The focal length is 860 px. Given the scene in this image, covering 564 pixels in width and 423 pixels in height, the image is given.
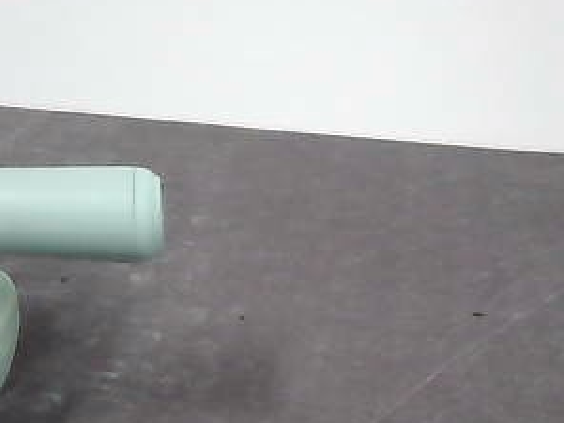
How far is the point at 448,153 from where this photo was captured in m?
0.71

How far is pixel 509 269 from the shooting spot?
1.694ft

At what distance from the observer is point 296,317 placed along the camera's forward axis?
0.45 m

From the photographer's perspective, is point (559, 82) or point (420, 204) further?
point (559, 82)

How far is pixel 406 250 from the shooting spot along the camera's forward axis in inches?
20.95

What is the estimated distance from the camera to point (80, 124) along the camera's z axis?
0.72 m

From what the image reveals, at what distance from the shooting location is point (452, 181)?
651mm

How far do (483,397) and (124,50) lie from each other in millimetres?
468

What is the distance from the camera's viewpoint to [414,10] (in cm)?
69.7

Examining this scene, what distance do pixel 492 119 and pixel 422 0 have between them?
0.11m

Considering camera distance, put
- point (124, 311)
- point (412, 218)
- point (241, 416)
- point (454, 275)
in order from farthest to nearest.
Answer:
point (412, 218)
point (454, 275)
point (124, 311)
point (241, 416)

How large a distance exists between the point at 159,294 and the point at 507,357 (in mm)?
187

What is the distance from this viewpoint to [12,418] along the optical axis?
35.7cm

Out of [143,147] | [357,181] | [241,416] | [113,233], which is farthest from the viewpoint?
[143,147]

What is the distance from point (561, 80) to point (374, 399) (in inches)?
16.45

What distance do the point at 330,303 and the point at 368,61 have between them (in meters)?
0.31

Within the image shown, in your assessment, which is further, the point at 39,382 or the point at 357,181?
the point at 357,181

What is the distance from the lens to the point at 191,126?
73.7cm

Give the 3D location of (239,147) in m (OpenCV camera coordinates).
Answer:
(-0.034, -0.051, 0.696)

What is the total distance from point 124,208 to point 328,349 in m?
0.17

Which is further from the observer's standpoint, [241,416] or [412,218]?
[412,218]

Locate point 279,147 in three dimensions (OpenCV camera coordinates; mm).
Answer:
(-2, -51, 703)

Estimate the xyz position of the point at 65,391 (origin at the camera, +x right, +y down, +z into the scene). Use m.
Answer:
(-0.095, 0.079, 0.377)
